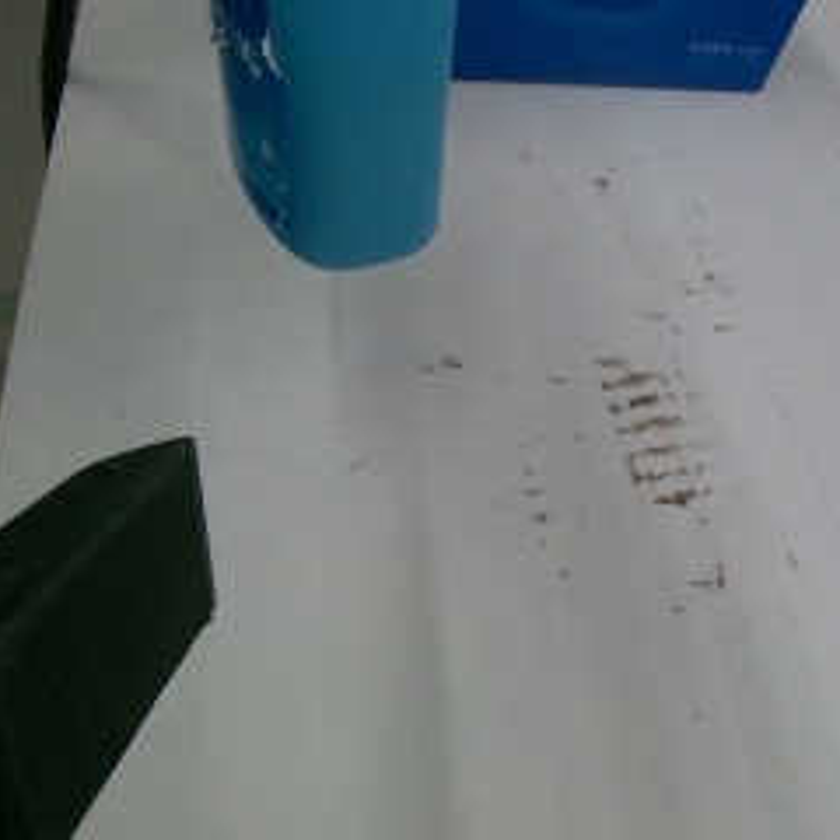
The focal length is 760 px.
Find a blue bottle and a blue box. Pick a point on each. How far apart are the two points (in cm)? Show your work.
Blue bottle: at (337, 64), depth ≈ 15.7 cm
Blue box: at (701, 43), depth ≈ 42.4 cm
Offset in the image plane ≈ 20.0 cm
Depth offset = 42.4 - 15.7 = 26.7 cm
Straight-line distance = √(offset in the image plane² + depth offset²) = √(20.0² + 26.7²) = 33.4 cm
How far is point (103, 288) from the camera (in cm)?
30.2
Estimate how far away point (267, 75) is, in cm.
16.3
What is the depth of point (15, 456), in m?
0.257
